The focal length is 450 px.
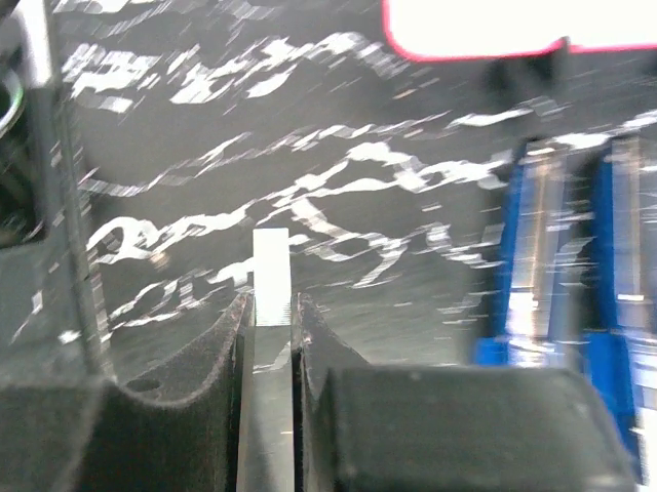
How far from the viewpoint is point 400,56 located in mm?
348

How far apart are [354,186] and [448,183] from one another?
0.063 metres

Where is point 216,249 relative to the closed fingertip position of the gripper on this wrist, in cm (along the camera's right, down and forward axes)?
(-4.7, -1.7, 10.8)

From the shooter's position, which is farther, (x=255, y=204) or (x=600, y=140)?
(x=600, y=140)

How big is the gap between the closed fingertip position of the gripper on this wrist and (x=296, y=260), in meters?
0.113

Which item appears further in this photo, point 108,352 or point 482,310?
point 482,310

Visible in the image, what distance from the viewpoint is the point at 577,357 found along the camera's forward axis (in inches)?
10.19

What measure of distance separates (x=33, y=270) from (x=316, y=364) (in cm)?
22.5

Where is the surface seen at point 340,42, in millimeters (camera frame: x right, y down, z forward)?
(8, -158, 347)

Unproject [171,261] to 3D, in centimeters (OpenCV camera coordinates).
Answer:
(-9.0, 0.9, 24.9)

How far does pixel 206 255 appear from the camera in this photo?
0.254m

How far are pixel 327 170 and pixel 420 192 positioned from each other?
0.202 ft

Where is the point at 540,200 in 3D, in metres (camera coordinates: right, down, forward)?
(0.125, -0.027, 0.272)

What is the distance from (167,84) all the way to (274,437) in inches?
9.57

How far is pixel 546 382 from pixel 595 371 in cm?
25.8

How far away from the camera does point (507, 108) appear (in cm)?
33.9

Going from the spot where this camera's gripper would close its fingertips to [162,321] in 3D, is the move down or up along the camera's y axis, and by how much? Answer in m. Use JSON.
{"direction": "down", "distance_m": 0.022}

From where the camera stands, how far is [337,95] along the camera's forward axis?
1.056 feet

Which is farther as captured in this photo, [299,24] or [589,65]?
[589,65]

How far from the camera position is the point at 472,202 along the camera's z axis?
296 millimetres

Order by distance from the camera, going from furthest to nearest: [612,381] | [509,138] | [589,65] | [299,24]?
1. [589,65]
2. [299,24]
3. [509,138]
4. [612,381]

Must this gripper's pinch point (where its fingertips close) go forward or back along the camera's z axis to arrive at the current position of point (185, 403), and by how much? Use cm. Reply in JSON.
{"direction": "back", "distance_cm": 9.7}

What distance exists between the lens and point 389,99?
1.074ft

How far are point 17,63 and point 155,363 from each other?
9.41 inches

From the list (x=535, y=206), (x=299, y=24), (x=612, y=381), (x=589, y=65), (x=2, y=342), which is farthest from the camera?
(x=589, y=65)

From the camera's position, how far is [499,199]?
0.301 m

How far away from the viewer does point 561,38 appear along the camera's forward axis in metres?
0.313
